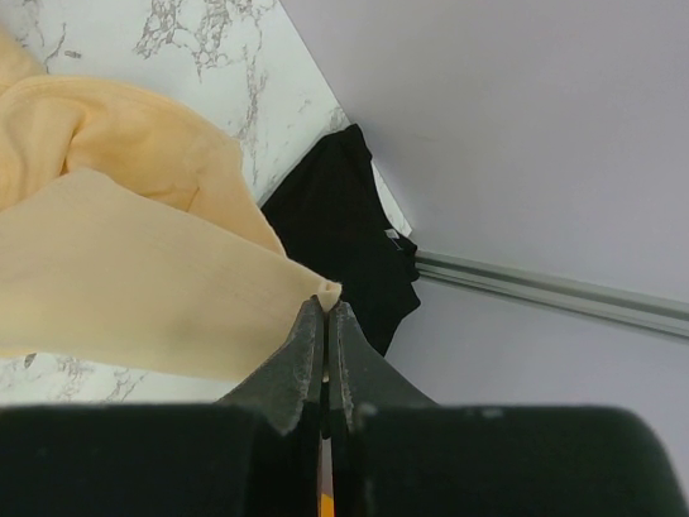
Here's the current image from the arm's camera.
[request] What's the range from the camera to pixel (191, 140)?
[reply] 313 millimeters
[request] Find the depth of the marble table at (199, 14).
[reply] 373 millimeters
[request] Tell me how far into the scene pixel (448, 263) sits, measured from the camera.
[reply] 645 millimeters
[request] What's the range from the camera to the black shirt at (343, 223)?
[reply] 501 millimeters
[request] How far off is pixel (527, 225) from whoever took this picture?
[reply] 507 millimeters
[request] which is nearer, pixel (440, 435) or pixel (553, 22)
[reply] Pixel (440, 435)
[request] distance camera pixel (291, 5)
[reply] 423 millimeters
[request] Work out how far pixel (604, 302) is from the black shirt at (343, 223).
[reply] 287 millimeters
